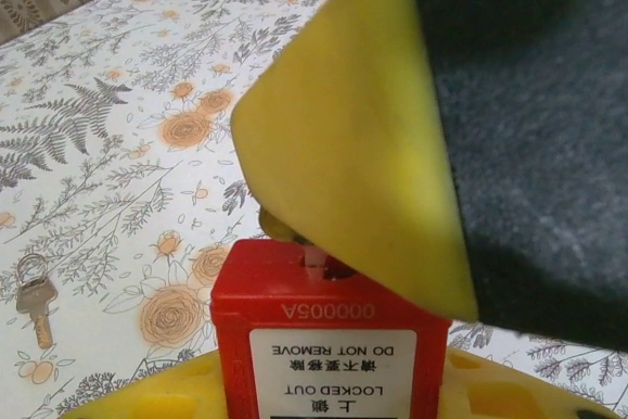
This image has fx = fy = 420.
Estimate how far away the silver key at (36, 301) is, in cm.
25.9
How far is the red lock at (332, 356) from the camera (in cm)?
6.8
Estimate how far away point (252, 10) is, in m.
0.49
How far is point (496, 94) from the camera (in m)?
0.03
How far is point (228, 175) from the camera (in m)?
0.34
